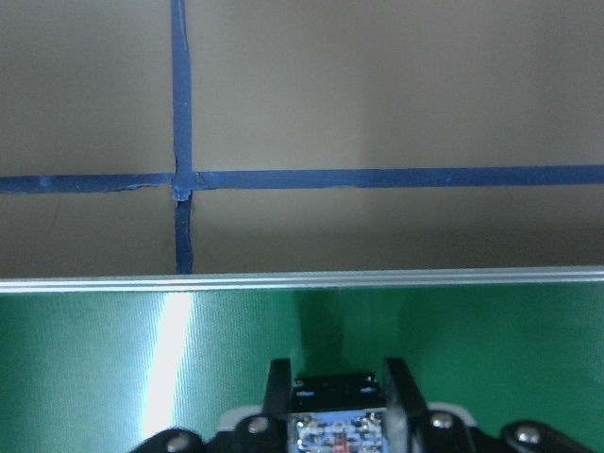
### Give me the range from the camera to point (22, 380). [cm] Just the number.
18.3

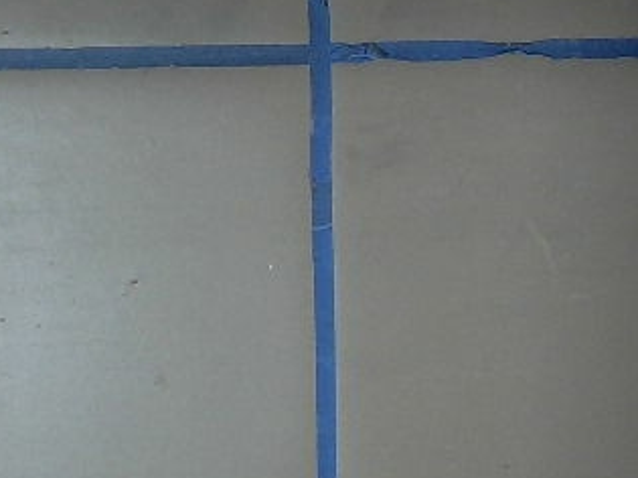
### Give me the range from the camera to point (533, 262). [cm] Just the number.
47.4

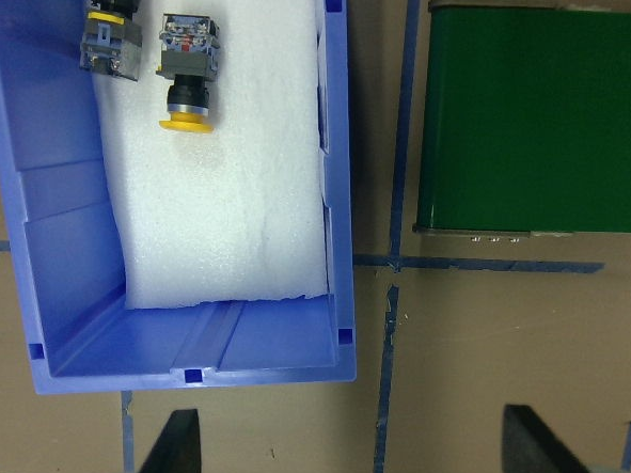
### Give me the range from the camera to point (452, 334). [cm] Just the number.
44.9

